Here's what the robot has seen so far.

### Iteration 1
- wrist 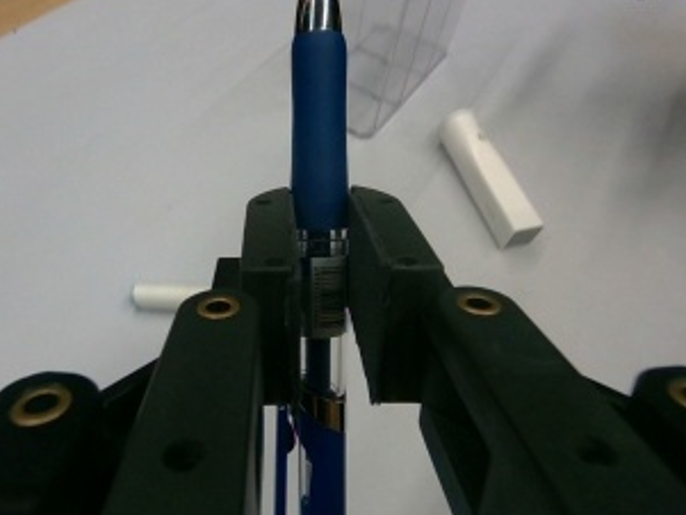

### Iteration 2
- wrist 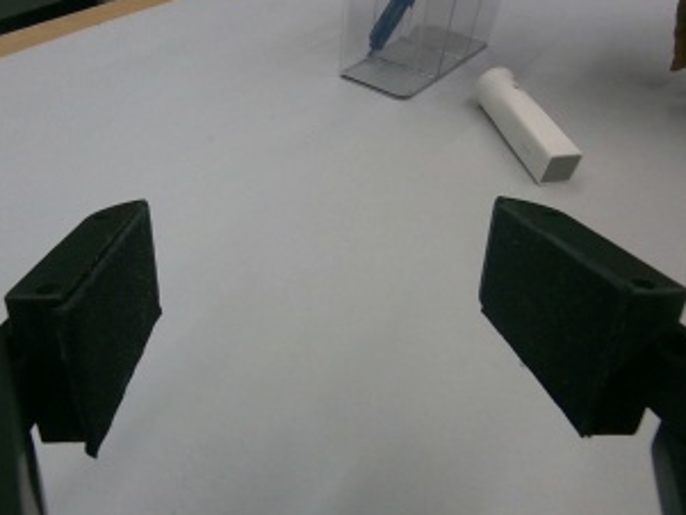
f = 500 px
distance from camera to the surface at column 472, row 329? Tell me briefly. It's 0.213 meters away.
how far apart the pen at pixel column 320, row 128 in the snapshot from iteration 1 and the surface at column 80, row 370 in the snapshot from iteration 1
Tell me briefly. ~0.190 meters
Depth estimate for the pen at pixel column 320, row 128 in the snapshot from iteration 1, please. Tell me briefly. 0.093 meters from the camera.
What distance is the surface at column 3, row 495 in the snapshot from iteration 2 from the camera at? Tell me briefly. Maybe 0.044 meters.
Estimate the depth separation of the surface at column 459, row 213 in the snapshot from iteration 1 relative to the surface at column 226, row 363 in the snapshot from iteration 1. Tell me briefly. Around 0.243 meters deeper.
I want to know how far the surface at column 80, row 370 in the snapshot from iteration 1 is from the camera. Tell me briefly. It's 0.219 meters away.
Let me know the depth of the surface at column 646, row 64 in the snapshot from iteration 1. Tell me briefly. Looks like 0.412 meters.
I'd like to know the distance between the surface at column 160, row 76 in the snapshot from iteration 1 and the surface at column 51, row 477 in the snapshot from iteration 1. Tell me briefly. That's roughly 0.346 meters.
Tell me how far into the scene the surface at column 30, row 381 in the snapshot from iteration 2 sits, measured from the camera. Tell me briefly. 0.070 meters from the camera.
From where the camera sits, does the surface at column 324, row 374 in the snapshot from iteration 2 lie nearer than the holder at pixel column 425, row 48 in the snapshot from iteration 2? yes
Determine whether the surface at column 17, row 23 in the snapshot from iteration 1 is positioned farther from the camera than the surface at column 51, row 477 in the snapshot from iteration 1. yes
